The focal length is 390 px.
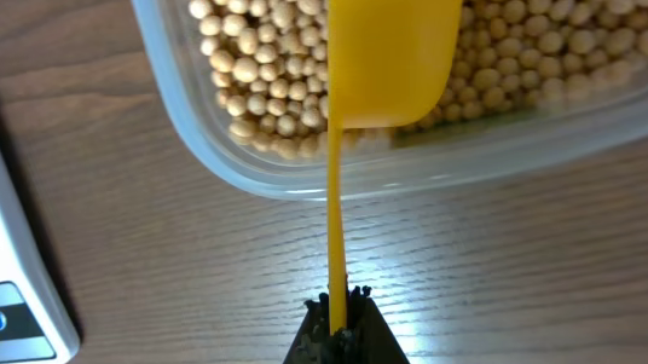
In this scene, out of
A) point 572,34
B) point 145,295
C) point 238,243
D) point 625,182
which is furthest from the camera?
point 145,295

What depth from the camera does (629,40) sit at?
0.353 ft

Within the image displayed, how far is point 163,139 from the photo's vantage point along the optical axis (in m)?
0.205

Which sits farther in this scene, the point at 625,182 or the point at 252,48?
the point at 625,182

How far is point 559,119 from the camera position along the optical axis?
0.103 meters

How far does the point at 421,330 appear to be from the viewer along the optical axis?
7.69 inches

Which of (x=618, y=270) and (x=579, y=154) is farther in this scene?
(x=618, y=270)

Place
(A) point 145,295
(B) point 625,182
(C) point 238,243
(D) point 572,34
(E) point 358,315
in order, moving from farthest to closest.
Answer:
(A) point 145,295 > (C) point 238,243 > (B) point 625,182 > (D) point 572,34 > (E) point 358,315

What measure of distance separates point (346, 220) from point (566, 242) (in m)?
0.100

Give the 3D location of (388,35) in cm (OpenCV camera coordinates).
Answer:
(1.7, -3.9, 10.4)

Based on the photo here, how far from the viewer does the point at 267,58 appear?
128 millimetres

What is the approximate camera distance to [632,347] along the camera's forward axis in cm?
17.3

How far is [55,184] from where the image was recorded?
0.226m

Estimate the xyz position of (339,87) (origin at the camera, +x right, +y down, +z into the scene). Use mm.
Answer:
(4, -25, 107)

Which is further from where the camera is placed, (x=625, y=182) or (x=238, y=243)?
(x=238, y=243)

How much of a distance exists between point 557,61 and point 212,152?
0.109 metres

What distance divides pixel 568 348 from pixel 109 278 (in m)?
0.250

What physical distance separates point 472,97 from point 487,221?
0.240 ft

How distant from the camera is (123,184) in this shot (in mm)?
216

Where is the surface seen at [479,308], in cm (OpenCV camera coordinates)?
(7.5, 6.2, 18.6)

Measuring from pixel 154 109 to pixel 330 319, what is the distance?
16.4 centimetres

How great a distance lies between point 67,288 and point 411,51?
247 mm

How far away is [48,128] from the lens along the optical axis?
219mm
